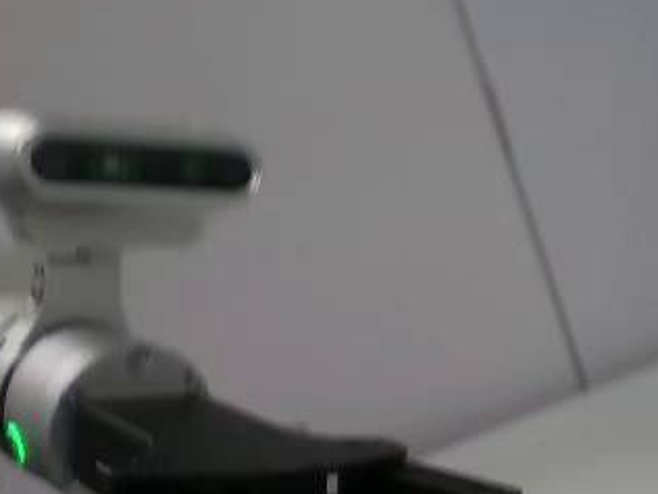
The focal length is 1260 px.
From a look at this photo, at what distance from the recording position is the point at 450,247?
2.864 feet

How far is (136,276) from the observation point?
0.83 metres

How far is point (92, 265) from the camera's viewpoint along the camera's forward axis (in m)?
0.47

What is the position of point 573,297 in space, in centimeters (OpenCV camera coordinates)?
(17.4, 3.6, 89.7)

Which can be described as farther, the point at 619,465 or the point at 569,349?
the point at 569,349

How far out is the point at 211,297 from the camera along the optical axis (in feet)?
2.76

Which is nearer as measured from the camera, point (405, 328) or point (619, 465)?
point (619, 465)

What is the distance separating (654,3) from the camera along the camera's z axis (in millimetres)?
880

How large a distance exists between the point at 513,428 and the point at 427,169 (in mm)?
189

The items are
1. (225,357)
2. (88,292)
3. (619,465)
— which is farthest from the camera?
(225,357)

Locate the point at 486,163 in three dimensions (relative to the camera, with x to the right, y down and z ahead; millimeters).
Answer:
(109, -58, 870)

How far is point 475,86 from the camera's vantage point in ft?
2.82

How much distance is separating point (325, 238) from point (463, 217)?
9.8cm

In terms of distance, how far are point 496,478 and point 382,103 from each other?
258 mm

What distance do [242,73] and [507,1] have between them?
7.46 inches

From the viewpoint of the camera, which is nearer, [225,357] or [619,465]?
[619,465]

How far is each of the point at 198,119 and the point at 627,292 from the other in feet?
1.09

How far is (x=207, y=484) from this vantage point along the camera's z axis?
1.205ft

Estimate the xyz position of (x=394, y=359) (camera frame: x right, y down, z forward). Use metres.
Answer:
(0.046, 0.078, 0.875)

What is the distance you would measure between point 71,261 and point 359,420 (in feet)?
1.43

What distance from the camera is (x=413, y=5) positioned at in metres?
0.84

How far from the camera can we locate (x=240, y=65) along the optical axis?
82.4cm

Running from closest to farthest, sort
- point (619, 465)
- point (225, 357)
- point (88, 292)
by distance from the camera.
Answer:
point (88, 292) → point (619, 465) → point (225, 357)
